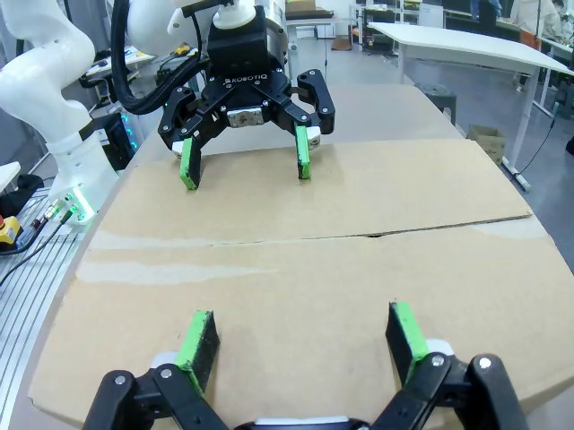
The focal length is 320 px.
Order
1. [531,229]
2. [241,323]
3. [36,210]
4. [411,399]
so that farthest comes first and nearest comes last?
[36,210] → [531,229] → [241,323] → [411,399]

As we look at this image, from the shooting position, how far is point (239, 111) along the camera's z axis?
0.265 m

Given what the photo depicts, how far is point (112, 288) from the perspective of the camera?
0.186 meters

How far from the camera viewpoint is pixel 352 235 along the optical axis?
0.677 feet

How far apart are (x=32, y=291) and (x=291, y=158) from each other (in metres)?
0.568

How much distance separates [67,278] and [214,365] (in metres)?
0.305

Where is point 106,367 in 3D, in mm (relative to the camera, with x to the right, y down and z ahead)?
(-93, 75, 137)

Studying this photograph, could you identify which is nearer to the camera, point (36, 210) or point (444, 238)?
point (444, 238)

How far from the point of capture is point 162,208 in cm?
24.7

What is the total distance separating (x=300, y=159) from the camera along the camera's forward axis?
24.1 centimetres

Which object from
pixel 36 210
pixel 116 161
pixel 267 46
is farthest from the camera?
pixel 116 161

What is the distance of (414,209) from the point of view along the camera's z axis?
0.219m

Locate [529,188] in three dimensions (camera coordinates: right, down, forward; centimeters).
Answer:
(148.8, -20.4, 160.1)

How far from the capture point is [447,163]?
260 millimetres

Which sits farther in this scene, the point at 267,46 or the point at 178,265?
the point at 267,46

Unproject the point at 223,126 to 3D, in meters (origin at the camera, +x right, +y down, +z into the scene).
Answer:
(-0.060, -0.089, 0.291)

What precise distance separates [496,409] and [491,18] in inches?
213.37

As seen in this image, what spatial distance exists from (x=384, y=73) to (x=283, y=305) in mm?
3430

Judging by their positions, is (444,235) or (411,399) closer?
(411,399)

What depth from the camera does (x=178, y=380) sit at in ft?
0.287

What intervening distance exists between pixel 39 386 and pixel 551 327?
286 millimetres

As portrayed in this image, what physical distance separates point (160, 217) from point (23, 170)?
3.114 meters

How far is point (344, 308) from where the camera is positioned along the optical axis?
15.7 centimetres
